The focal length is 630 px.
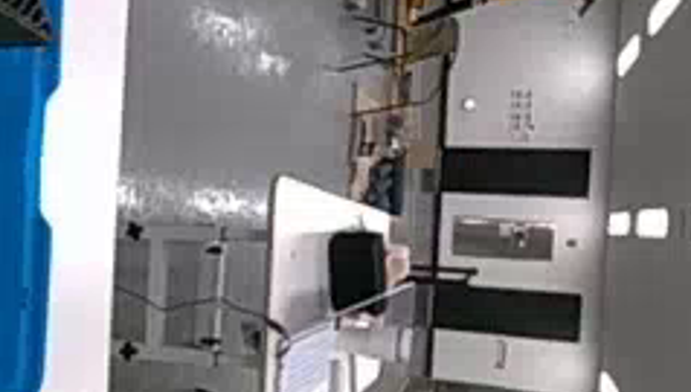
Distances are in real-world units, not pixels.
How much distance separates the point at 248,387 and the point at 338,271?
157.3 centimetres

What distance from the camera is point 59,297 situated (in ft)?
1.664

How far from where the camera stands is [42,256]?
379mm

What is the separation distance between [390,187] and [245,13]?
129.06 inches

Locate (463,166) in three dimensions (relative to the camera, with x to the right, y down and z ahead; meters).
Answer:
(1.685, -0.415, 9.429)

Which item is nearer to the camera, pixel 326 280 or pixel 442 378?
pixel 326 280

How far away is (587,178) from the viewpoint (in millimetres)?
9062

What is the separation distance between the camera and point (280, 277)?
48.65 inches

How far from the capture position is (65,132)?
1.681 ft

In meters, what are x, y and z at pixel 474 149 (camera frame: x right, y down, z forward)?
(1.834, -0.663, 9.351)

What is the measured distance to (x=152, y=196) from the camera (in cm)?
213.0

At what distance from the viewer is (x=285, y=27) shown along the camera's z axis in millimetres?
3367

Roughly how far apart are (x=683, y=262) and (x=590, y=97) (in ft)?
11.009

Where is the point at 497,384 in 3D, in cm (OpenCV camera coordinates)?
(228.2, 287.4, 965.1)

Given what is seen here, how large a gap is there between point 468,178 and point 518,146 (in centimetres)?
82.6

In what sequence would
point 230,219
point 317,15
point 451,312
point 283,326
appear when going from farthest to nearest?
point 451,312 → point 317,15 → point 230,219 → point 283,326

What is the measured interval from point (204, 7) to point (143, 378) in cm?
143.5

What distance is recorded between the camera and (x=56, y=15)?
1.266ft

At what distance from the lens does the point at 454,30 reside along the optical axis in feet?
15.133

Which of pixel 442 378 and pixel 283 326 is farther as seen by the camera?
pixel 442 378

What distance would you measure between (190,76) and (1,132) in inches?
81.90

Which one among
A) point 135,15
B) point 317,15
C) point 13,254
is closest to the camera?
point 13,254

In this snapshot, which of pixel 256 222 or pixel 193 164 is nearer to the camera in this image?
pixel 193 164
